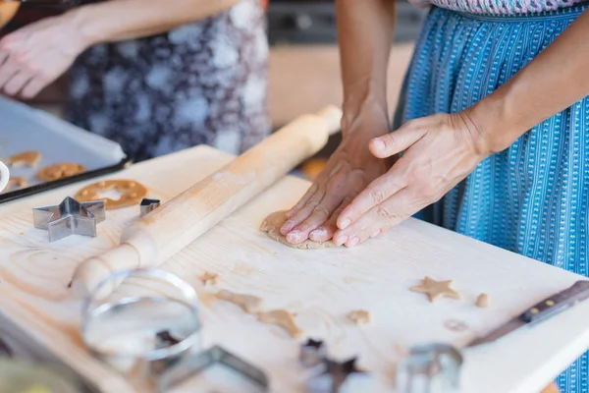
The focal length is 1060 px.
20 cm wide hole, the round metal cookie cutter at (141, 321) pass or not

Yes.

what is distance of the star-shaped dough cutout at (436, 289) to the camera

The range from the camera to the star-shaped dough cutout at (436, 289) is 100.5 cm.

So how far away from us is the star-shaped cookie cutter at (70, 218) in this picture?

The estimated depth of the star-shaped cookie cutter at (70, 218) from the camera is 110.8 cm.

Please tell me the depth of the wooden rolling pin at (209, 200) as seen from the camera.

The range from the camera to the wooden rolling pin at (209, 200) is 111.8 cm.

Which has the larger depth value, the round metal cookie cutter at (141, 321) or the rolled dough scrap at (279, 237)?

Between the round metal cookie cutter at (141, 321) and the rolled dough scrap at (279, 237), the more distant from the lens is the rolled dough scrap.

